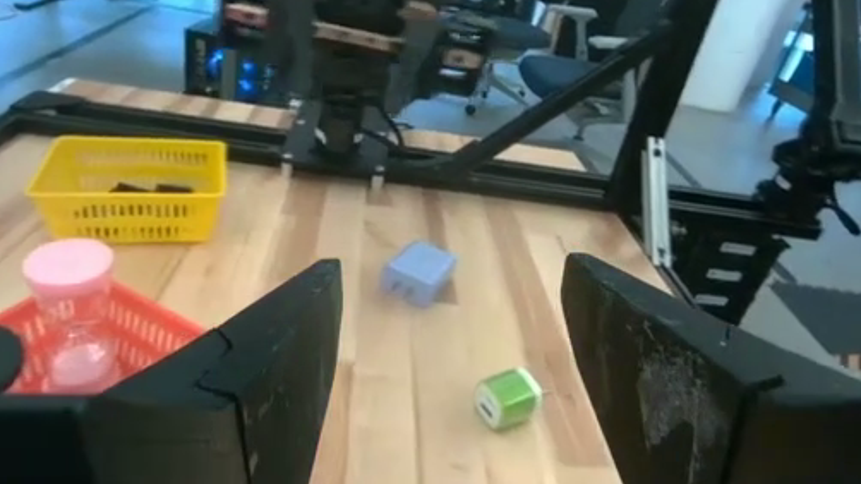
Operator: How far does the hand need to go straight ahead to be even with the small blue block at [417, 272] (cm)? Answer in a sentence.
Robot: The approach-axis offset between the TCP and the small blue block at [417, 272] is 32.8 centimetres.
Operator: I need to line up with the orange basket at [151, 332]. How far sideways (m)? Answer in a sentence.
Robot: Compared with the fingertips, the orange basket at [151, 332] sits off to the side by 0.171 metres left.
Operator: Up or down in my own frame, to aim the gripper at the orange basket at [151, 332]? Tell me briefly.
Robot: It's down in the gripper's frame.
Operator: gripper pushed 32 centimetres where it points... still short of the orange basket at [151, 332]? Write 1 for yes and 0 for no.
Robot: 0
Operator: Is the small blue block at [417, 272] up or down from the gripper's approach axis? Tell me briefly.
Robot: It's down in the gripper's frame.
